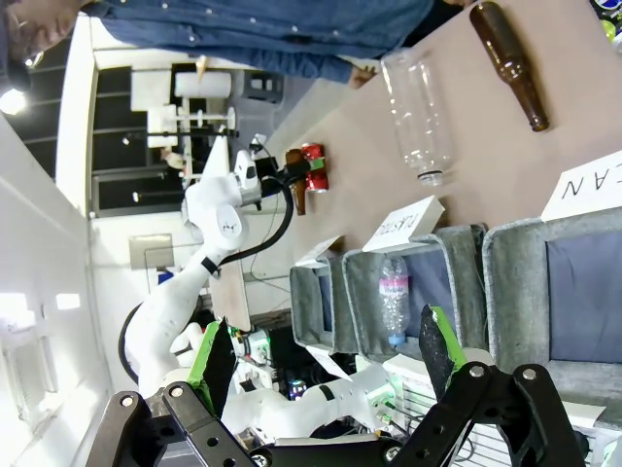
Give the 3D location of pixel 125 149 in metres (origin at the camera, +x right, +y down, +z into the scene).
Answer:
(-3.146, -1.540, 5.351)

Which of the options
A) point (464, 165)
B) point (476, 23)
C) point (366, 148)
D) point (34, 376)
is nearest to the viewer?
point (476, 23)

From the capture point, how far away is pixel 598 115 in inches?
11.72

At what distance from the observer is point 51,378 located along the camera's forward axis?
9.003ft

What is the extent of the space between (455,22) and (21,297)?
3.712 meters

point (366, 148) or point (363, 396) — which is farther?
point (363, 396)

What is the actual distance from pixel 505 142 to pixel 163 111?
495.9 cm

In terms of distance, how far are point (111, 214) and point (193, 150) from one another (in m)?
1.747

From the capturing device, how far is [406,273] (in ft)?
2.120

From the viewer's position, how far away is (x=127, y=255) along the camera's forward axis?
5179 mm

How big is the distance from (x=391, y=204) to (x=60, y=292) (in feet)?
14.319

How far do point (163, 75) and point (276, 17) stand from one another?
20.176ft

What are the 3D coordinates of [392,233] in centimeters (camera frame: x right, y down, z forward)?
(13.2, -1.0, 56.8)

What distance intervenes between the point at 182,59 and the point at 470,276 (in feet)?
20.252

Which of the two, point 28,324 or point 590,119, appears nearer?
point 590,119

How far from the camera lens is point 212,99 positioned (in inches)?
191.33

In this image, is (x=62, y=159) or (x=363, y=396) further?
(x=62, y=159)

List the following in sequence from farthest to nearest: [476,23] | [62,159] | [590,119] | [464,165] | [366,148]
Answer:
[62,159]
[366,148]
[464,165]
[476,23]
[590,119]

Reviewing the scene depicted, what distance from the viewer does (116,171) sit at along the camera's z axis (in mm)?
5253

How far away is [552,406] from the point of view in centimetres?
7.6

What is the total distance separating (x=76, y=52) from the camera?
3.982 metres

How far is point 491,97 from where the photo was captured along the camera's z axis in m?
0.440

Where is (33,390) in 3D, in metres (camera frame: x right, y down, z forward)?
(-2.535, 1.375, 2.311)
